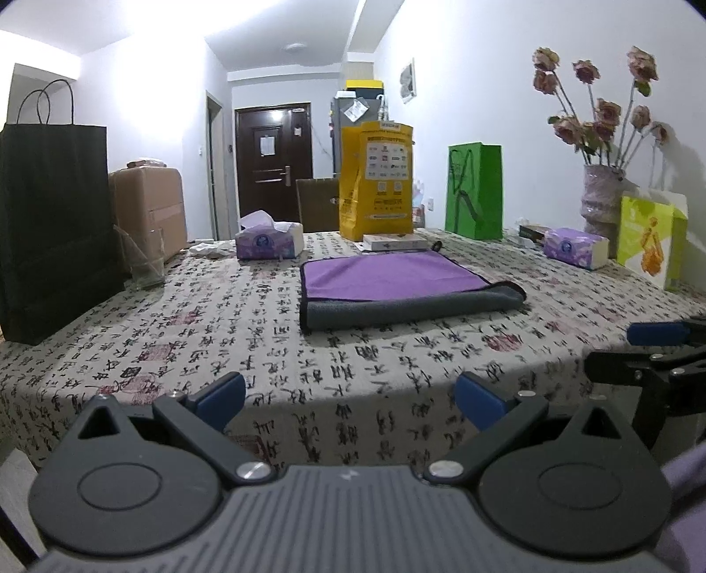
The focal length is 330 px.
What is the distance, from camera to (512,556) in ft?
0.11

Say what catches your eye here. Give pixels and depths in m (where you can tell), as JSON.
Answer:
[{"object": "glass", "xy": [141, 265]}, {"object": "black paper bag", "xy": [53, 229]}, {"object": "grey underside", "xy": [397, 311], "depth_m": 0.373}, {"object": "patterned tablecloth", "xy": [247, 344], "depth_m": 0.336}, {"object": "green bag", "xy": [475, 190], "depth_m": 0.817}, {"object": "small printed bag", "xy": [649, 238]}]

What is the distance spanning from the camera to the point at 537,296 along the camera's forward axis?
438 millimetres

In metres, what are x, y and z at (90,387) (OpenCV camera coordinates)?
(-0.259, 0.092, 0.242)

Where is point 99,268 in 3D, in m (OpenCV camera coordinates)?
(-0.442, -0.046, 0.453)

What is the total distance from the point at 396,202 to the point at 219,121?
409.1 cm

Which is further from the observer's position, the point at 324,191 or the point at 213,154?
the point at 213,154

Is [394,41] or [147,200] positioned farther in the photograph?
[394,41]

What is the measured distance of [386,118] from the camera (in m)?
3.06

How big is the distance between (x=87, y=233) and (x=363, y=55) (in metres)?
4.08

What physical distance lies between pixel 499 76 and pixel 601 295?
4.028ft

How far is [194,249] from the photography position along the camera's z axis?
2.491 feet

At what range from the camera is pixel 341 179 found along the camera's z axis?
856 mm

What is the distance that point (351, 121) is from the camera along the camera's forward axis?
3051mm

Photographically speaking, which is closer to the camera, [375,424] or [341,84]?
[375,424]

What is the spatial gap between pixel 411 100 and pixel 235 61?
284.7 cm

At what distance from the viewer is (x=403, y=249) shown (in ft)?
2.39

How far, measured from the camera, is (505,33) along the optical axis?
977 mm
